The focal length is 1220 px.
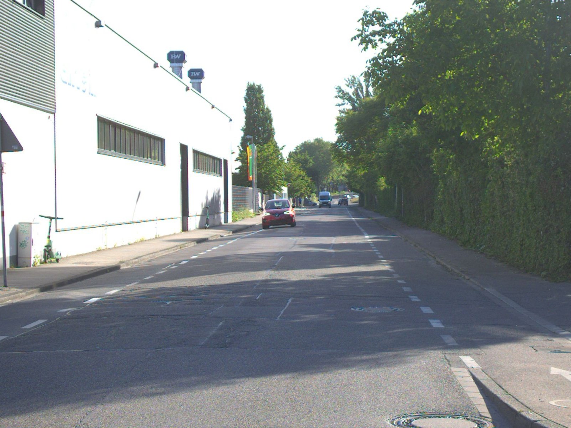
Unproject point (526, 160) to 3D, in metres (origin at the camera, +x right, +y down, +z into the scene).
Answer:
(5.70, -1.26, 28.99)

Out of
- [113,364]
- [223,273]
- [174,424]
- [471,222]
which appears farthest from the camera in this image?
[471,222]

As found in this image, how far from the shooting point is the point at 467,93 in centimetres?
2478

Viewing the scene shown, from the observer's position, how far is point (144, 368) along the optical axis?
11.5m

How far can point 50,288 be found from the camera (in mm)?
22466

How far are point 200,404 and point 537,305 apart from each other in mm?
10850

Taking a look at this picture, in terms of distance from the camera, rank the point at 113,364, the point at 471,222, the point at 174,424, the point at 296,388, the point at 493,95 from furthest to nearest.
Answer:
the point at 471,222, the point at 493,95, the point at 113,364, the point at 296,388, the point at 174,424

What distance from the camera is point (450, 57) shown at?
2458 cm

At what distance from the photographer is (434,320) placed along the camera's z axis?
53.8 ft

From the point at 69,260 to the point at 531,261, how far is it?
11704 millimetres

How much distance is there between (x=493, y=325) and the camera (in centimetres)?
1592

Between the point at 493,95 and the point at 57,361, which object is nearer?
the point at 57,361

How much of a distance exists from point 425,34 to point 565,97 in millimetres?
3329

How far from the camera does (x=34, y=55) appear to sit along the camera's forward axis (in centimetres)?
2910

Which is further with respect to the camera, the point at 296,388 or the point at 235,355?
the point at 235,355

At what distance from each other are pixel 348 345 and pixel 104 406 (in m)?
4.61

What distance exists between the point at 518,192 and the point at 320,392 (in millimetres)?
20452

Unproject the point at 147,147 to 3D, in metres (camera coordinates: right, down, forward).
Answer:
(-5.24, -2.48, 46.22)

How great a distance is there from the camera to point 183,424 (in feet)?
27.8

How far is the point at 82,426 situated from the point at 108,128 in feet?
100

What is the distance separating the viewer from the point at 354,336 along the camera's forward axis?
1426 cm

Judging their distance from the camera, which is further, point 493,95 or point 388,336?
point 493,95

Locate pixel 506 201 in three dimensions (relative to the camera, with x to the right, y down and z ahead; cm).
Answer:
(593, -33, 3292)
